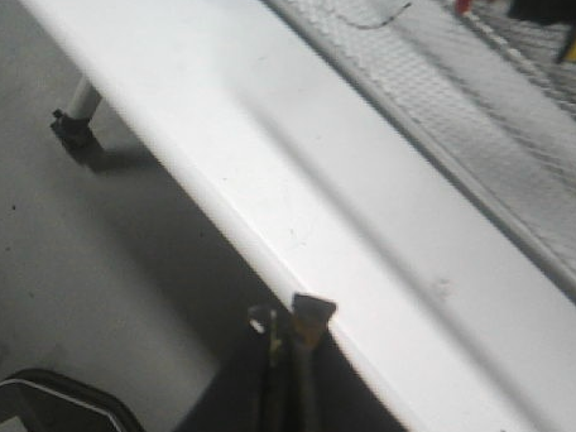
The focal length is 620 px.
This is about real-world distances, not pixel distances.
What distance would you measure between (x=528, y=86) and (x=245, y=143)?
0.455 feet

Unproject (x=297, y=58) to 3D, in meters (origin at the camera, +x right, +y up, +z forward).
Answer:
(0.005, 0.077, 0.302)

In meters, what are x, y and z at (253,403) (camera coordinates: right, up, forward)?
(-0.004, -0.024, 0.081)

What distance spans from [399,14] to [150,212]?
0.777 meters

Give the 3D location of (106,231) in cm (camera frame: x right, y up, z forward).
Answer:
(-29.7, -2.6, 101.8)

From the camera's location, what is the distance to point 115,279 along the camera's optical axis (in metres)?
0.991

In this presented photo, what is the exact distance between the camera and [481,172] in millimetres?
284

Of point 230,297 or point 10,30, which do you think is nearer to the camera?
point 230,297

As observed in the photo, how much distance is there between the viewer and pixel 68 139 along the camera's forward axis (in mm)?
1055

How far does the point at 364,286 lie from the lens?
0.872 feet

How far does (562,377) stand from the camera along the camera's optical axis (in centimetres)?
25.7

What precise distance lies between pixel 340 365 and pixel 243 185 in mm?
194

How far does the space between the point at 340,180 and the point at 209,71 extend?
0.084 m

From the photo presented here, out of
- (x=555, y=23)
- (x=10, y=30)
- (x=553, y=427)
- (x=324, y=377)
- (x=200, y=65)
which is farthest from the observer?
(x=10, y=30)

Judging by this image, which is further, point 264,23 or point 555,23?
point 264,23

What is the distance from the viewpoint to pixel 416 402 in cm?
25.2

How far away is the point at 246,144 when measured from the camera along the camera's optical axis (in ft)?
0.939

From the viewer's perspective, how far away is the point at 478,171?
0.285 metres

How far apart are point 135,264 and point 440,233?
2.598ft

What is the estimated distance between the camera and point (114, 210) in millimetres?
1030

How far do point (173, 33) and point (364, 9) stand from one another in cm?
9.7

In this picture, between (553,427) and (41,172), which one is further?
(41,172)

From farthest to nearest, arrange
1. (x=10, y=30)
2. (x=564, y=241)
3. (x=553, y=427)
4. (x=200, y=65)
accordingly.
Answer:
(x=10, y=30), (x=200, y=65), (x=564, y=241), (x=553, y=427)
